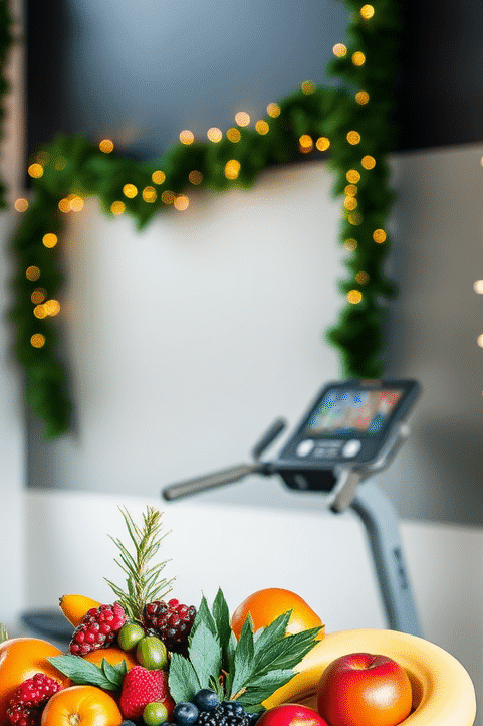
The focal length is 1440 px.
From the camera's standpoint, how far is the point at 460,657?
4.45 metres

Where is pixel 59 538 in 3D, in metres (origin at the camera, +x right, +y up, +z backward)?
(-0.77, -0.74, -6.09)

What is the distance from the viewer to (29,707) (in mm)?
1088

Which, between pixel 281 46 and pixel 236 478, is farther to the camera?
pixel 281 46

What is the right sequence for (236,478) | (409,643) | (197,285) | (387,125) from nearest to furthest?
(409,643), (236,478), (387,125), (197,285)

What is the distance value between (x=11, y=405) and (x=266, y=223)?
1.64 metres

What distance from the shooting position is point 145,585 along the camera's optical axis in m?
1.21

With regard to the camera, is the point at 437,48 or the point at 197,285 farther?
the point at 197,285

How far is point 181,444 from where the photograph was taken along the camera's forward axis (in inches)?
219

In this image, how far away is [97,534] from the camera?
5882 mm

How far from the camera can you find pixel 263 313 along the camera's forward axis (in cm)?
524

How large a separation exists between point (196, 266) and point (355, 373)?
3.56ft

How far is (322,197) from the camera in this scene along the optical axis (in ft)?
16.4

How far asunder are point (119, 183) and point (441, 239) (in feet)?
4.97

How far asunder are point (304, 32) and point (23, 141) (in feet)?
5.51

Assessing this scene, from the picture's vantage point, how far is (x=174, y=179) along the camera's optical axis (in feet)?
17.8

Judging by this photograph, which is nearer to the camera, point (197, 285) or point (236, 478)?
point (236, 478)

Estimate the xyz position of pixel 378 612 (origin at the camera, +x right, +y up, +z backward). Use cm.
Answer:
(46, -83, -476)

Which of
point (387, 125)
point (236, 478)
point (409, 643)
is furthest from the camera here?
point (387, 125)

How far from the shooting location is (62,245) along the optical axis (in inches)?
242

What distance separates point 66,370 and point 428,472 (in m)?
2.02

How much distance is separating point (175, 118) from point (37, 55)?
965mm

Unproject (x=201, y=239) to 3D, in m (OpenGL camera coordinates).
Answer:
(-0.15, 0.46, -5.48)
